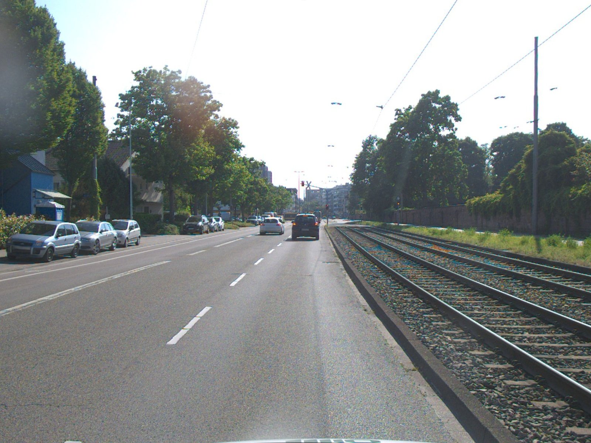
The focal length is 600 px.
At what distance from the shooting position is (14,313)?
9.33 meters

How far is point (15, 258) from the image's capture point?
77.5ft

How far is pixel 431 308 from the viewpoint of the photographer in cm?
1010

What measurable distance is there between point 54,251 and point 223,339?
19113 millimetres

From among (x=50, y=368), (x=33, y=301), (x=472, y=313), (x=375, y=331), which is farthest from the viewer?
(x=33, y=301)

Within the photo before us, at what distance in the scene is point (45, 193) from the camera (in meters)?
34.8

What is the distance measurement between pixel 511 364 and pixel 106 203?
47.5 m

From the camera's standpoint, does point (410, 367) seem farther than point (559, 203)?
No

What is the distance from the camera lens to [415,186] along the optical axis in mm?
77511

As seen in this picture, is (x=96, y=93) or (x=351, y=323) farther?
(x=96, y=93)

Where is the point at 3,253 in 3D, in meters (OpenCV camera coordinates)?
(-12.87, 1.36, 26.46)

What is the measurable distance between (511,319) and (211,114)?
2095 inches

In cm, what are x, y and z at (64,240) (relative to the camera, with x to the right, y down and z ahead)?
(-978, 76, 2532)

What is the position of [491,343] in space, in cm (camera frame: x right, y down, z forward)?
(244, 144, 738)

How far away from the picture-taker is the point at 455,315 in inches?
362

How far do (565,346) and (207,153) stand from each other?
5296cm

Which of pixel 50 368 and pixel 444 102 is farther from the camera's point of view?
pixel 444 102

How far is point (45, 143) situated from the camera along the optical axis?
99.8 ft

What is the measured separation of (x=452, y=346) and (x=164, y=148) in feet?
175

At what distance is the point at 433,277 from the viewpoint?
51.4 ft

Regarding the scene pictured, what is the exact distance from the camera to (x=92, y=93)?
3992 centimetres

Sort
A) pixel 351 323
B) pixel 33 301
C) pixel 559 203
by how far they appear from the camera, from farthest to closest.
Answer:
1. pixel 559 203
2. pixel 33 301
3. pixel 351 323

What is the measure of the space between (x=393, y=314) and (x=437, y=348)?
7.27 ft
